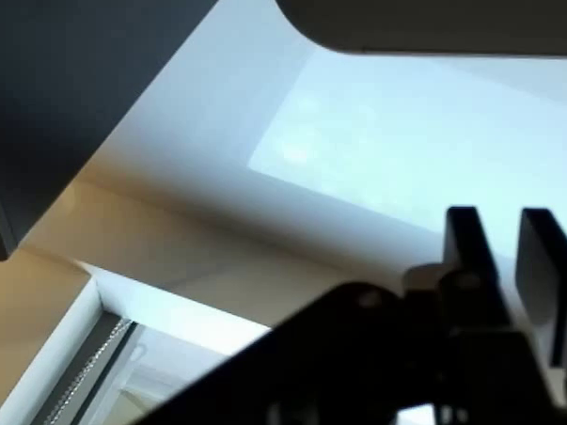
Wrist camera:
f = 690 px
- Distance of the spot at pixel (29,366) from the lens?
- 74.1 cm
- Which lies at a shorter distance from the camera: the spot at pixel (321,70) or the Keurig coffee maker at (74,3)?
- The Keurig coffee maker at (74,3)
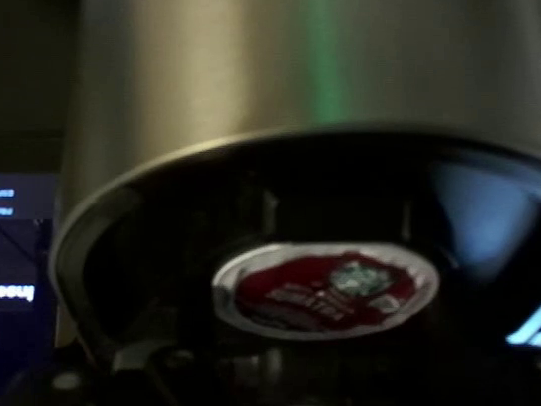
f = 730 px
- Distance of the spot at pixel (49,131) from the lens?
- 26.0 cm
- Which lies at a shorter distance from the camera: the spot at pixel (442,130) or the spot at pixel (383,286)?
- The spot at pixel (442,130)
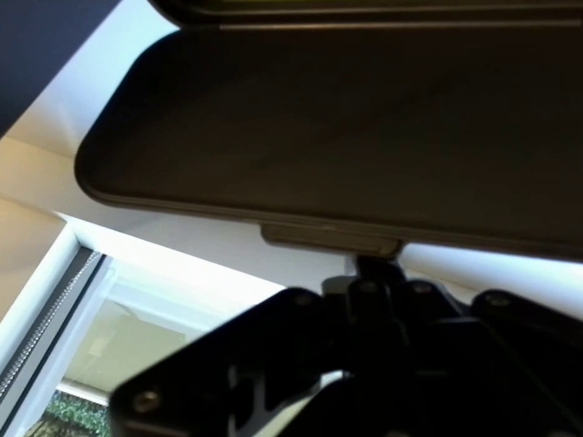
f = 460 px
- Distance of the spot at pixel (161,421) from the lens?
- 8.1 cm
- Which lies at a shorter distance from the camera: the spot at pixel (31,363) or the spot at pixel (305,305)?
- The spot at pixel (305,305)
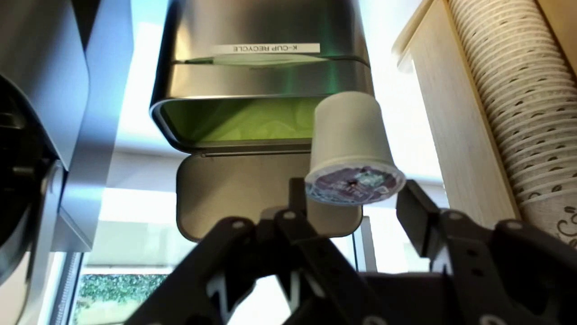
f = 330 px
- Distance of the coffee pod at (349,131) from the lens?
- 16.2 cm
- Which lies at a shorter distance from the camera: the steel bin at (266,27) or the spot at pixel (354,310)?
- The spot at pixel (354,310)
